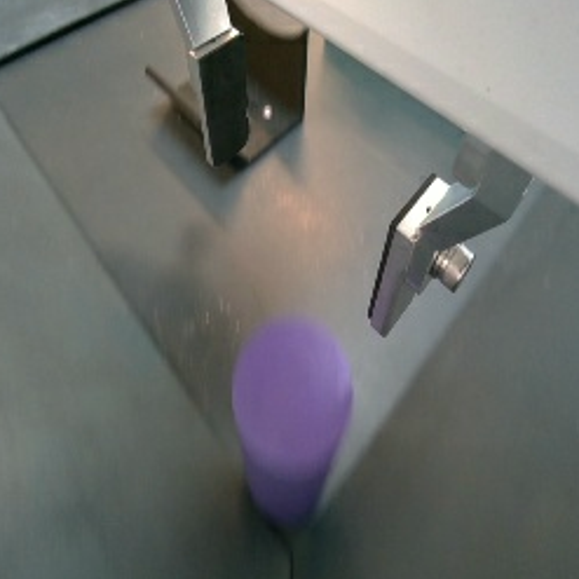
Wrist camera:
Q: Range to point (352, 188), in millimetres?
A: 342 mm
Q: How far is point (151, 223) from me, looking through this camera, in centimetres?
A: 32 cm
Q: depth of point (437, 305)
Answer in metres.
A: 0.29 m
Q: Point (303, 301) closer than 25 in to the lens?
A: Yep
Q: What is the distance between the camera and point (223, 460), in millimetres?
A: 222 mm
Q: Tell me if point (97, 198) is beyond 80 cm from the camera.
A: Nope
